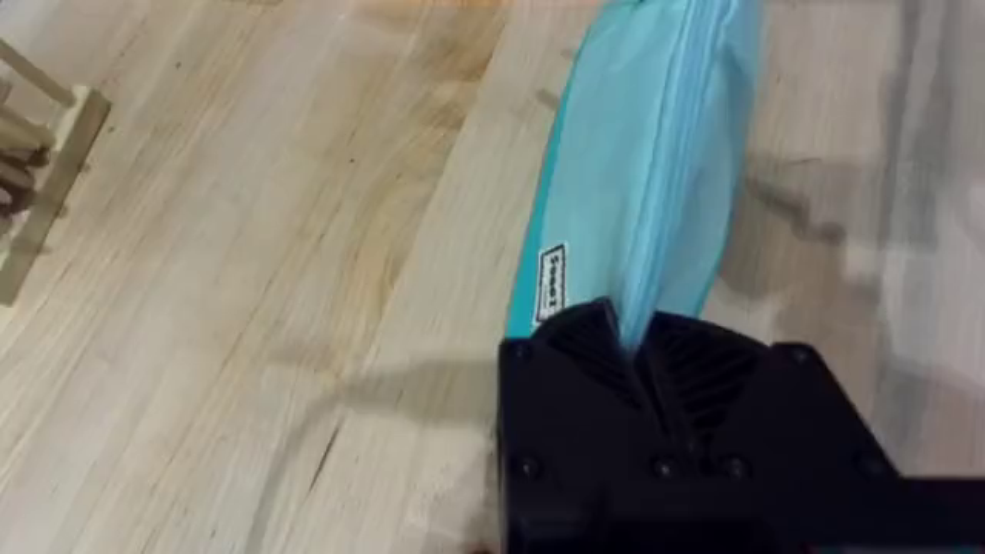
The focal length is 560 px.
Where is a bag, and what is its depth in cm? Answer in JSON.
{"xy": [627, 231], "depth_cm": 19.4}
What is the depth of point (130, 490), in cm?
25.7
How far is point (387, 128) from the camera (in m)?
0.315
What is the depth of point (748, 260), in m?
0.280
